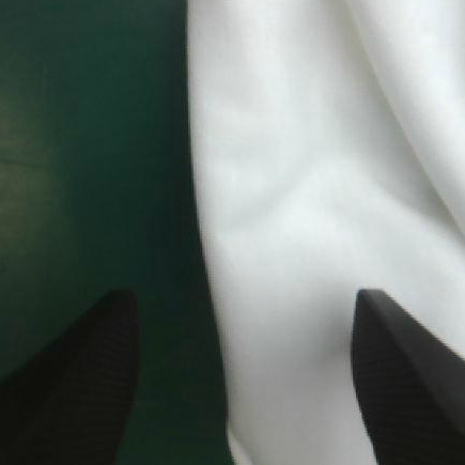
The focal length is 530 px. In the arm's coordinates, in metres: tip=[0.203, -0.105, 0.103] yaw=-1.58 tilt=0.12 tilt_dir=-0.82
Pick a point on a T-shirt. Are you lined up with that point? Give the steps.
T-shirt: at (388, 172)
Going straight down, the gripper lands at: (244, 288)
Gap right in the picture ≈ 0.041 m
Gap up in the picture ≈ 0.027 m
Picture right, in the arm's axes = (cos(yaw), sin(yaw)) = (cos(-1.58), sin(-1.58)) = (-0.009, -1.000)
Picture up, in the arm's axes = (-sin(yaw), cos(yaw)) = (1.000, -0.009)
Move = gap right × picture right + gap up × picture up = 0.041 × (-0.009, -1.000) + 0.027 × (1.000, -0.009) = (0.027, -0.041) m
New position = tip + move = (0.203, -0.105) + (0.027, -0.041) = (0.230, -0.146) m
Distance to move = √(0.027² + (-0.041)²) = 0.049 m
Lined up (within 0.02 m)? 0.049 ≥ 0.02, so no
